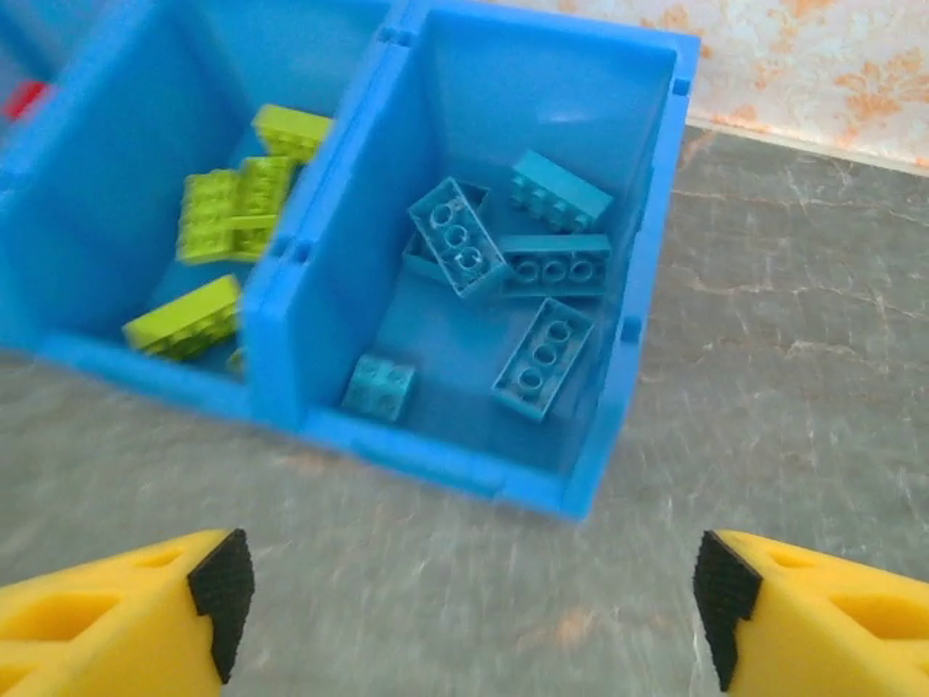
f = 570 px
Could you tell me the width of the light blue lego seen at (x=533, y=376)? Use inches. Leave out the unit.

1.2

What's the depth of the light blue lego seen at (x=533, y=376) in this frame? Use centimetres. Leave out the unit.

31.3

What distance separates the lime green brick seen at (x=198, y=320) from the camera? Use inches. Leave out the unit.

12.7

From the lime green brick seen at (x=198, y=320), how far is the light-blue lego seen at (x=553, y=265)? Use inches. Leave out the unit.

8.2

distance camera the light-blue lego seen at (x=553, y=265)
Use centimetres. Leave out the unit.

33.6

